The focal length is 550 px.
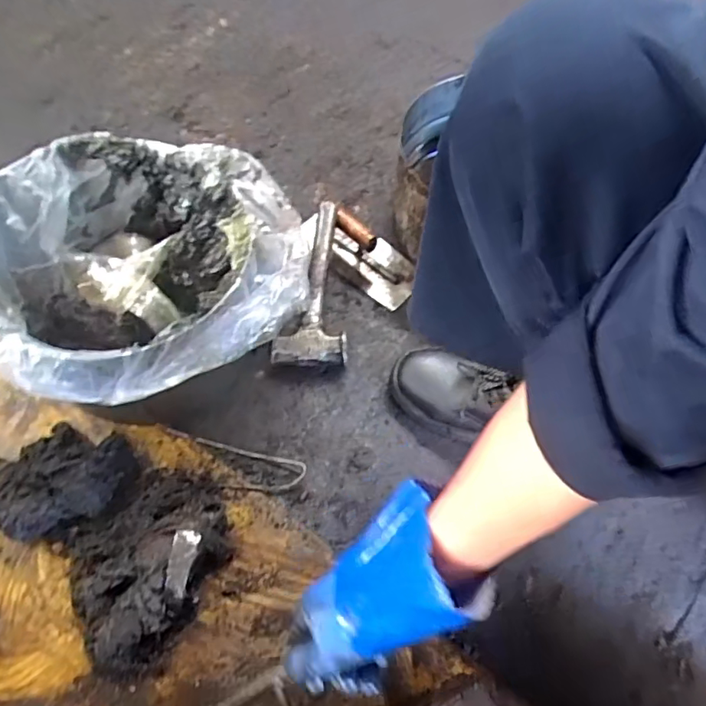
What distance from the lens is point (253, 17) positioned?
1.089 meters

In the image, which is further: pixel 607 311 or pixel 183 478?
pixel 183 478

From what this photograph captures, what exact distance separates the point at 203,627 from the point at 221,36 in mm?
1023

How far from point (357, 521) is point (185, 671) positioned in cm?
22.7

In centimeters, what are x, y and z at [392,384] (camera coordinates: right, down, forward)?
(4.8, 3.8, 67.9)

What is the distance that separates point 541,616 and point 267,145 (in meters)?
0.791

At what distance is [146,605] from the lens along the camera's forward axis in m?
0.538

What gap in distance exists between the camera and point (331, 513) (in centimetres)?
62.8

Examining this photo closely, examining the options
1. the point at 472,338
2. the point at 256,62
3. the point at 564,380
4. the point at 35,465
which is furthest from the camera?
the point at 256,62

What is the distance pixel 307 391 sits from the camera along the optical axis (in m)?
0.704

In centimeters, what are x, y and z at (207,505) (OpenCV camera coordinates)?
(-16.1, 16.9, 61.3)

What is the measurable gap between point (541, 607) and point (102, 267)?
2.051ft

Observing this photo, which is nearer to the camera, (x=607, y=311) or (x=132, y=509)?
(x=607, y=311)

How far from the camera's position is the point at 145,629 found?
0.533 m

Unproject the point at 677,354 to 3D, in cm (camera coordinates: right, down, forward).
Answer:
(14.0, 0.0, 24.0)

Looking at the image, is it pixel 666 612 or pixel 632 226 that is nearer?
pixel 632 226

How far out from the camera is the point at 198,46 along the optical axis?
1.031m

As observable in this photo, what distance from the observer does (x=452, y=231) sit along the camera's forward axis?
39.0 cm

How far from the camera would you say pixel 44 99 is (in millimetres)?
866

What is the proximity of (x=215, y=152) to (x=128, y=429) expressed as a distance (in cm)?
34.2

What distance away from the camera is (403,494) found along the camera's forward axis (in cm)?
43.4

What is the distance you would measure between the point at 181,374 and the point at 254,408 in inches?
6.07

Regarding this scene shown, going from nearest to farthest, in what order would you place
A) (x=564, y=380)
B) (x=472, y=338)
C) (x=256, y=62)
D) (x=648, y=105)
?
(x=648, y=105), (x=564, y=380), (x=472, y=338), (x=256, y=62)
